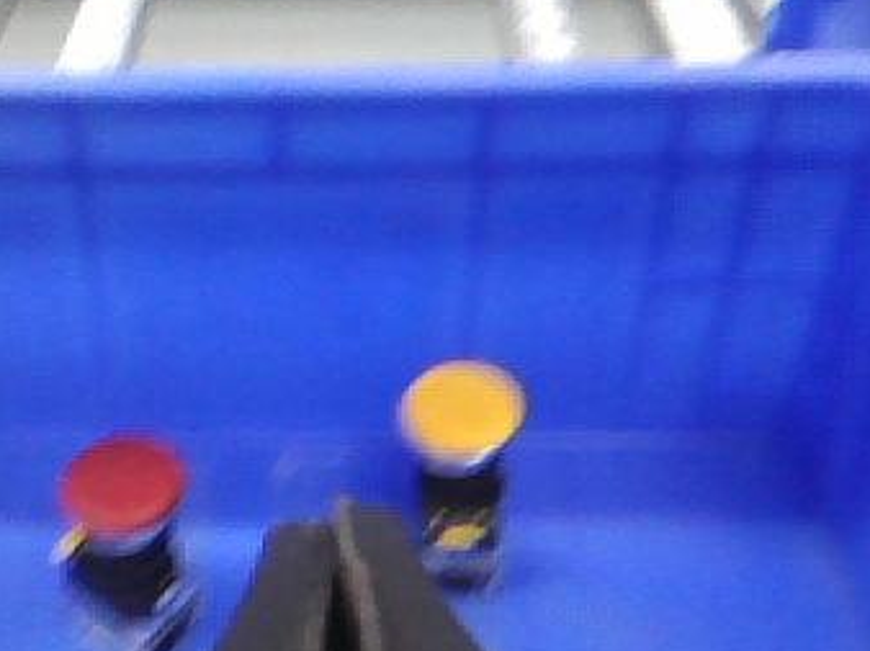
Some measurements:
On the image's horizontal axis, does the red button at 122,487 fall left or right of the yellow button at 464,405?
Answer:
Left.
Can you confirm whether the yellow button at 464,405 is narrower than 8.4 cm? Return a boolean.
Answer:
True
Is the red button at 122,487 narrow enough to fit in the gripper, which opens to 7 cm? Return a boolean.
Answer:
True
